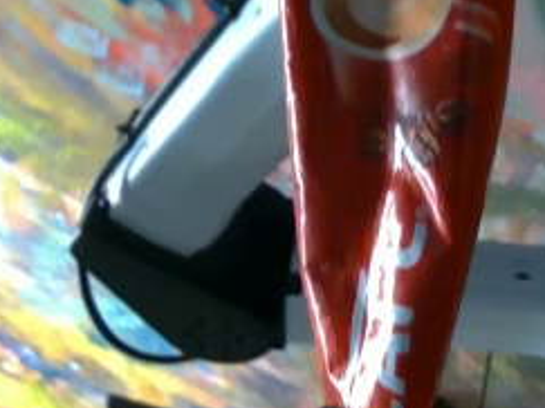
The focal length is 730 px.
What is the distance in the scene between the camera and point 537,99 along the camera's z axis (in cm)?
99.3

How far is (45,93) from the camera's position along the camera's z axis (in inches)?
46.35

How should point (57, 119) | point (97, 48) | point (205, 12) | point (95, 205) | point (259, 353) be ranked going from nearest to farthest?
point (95, 205)
point (259, 353)
point (205, 12)
point (97, 48)
point (57, 119)

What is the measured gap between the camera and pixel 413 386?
0.08m

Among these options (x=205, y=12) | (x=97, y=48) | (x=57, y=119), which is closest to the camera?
(x=205, y=12)

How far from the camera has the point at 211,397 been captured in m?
1.88

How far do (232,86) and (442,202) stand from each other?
215mm

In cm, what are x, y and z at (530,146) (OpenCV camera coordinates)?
(39.1, -8.7, 106.2)

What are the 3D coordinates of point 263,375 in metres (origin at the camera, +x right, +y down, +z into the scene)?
(-0.016, 0.408, 1.756)

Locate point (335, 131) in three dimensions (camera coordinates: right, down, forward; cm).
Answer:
(0.7, -0.8, 7.8)

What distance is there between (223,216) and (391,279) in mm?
270

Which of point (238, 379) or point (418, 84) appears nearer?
point (418, 84)

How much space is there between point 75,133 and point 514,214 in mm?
732

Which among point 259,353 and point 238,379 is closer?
point 259,353

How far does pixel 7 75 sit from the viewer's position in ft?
3.81

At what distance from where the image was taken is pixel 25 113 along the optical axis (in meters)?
1.22

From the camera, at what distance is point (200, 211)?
34.2 cm

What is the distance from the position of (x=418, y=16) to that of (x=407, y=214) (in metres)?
0.02

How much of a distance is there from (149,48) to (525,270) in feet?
2.59

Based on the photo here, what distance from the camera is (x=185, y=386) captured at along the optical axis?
185.5cm

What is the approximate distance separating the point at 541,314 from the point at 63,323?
148.2cm

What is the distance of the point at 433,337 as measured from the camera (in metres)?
0.08

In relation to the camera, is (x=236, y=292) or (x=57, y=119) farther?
(x=57, y=119)
